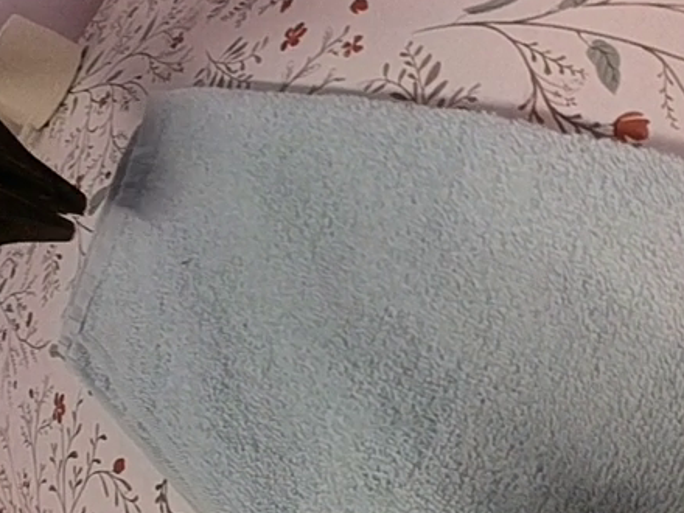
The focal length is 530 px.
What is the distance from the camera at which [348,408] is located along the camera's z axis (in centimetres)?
14.8

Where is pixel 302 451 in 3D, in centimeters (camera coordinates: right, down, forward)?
(-1.2, 5.9, 15.4)

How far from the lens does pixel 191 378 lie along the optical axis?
193mm

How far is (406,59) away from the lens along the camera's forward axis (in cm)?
20.1

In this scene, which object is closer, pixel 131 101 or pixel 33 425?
pixel 33 425

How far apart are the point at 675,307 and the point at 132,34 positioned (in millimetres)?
436

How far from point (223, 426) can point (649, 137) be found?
16.7cm

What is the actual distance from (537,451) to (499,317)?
3.5 cm

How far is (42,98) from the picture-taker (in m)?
0.44

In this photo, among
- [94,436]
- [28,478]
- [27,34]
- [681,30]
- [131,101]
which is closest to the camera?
[681,30]

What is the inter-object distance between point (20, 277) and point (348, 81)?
1.065 feet

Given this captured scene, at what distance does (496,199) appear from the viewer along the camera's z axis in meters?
0.14

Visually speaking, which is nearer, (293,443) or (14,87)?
(293,443)

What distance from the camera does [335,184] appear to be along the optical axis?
0.583 feet

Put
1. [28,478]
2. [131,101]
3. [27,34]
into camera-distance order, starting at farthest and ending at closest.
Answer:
[27,34], [131,101], [28,478]

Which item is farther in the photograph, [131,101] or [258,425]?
[131,101]

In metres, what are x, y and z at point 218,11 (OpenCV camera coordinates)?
(-0.081, -0.160, 0.315)

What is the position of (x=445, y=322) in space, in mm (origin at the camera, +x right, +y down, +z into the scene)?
(28, 18, 139)

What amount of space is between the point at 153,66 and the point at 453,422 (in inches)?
12.75

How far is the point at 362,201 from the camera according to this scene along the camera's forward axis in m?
0.17

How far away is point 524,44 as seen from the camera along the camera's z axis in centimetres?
17.0

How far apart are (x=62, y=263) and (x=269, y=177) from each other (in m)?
0.21

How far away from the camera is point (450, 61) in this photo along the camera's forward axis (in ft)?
0.62
